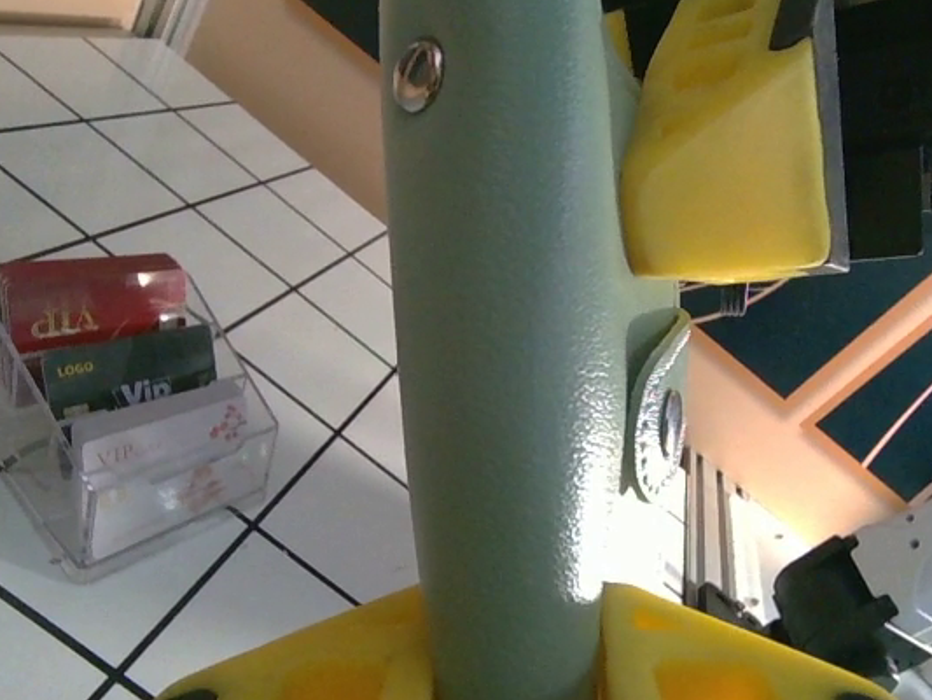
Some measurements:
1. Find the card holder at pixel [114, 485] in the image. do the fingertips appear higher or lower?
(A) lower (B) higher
(A) lower
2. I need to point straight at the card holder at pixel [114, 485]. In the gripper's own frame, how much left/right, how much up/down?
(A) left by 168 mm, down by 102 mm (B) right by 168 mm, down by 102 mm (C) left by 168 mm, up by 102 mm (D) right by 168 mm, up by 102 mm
(A) left by 168 mm, down by 102 mm
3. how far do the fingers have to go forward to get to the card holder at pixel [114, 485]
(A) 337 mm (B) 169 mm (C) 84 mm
(B) 169 mm
